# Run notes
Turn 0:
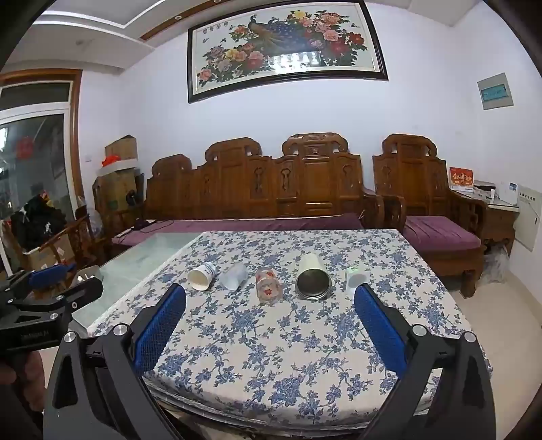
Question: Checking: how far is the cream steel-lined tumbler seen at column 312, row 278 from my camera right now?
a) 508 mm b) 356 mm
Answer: a

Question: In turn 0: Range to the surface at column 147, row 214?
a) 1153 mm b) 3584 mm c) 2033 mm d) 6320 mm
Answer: c

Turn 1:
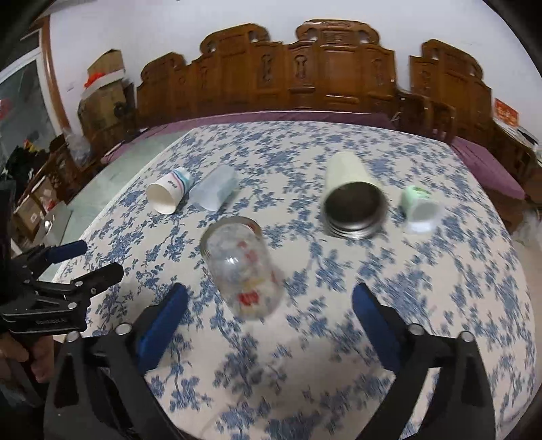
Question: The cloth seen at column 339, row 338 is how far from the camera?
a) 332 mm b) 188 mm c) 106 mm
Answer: b

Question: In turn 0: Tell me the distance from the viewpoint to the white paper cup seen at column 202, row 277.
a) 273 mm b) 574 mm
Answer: b

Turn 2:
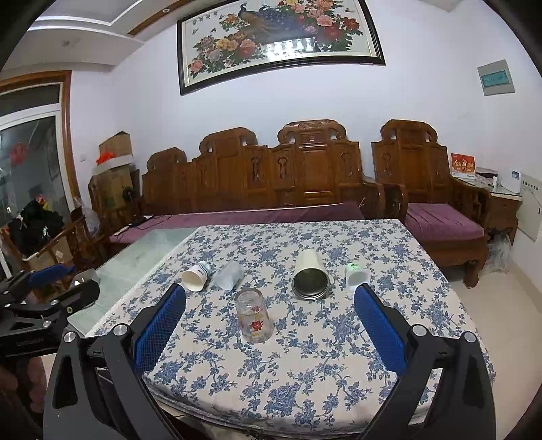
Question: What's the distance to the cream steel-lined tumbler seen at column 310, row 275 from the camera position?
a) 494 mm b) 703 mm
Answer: a

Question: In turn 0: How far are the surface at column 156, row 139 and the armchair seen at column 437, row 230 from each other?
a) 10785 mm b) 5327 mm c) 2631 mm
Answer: c

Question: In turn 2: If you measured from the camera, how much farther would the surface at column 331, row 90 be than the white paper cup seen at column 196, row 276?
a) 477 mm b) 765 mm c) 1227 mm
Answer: b

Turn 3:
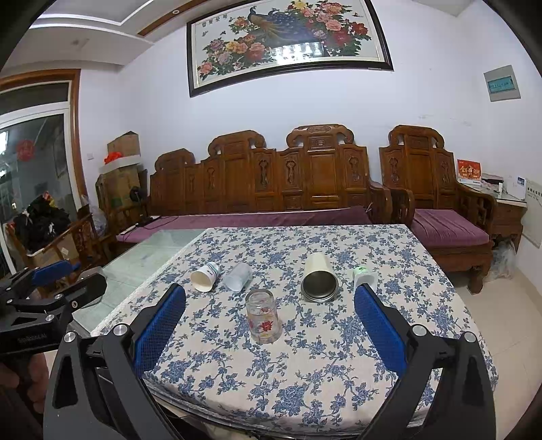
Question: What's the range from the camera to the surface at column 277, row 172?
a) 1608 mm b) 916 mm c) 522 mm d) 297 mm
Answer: a

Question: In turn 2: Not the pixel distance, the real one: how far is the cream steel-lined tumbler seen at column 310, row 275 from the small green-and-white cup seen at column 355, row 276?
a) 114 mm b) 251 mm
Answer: a

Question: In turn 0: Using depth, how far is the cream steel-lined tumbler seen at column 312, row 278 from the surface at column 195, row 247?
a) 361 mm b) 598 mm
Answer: b

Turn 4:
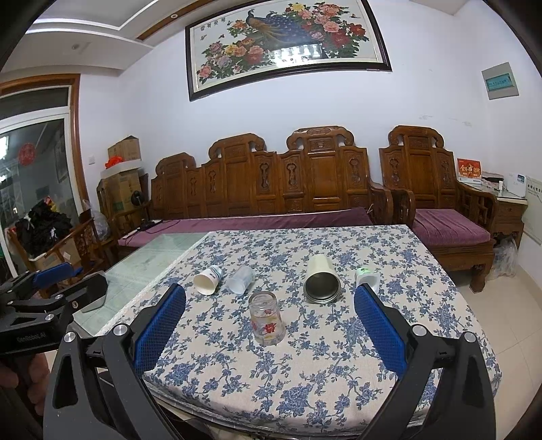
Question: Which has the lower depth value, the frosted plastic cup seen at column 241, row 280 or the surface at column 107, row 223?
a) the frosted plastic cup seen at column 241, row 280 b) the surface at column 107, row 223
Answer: a

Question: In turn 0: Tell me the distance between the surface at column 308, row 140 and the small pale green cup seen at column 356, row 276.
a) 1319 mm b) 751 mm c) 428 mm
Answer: a

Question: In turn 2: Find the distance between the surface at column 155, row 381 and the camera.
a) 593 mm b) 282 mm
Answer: b

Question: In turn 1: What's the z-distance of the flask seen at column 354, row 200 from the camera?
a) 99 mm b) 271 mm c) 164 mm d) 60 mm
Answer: b

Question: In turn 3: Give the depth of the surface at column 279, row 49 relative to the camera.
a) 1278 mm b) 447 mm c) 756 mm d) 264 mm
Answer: a

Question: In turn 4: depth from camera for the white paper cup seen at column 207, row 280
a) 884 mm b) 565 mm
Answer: b

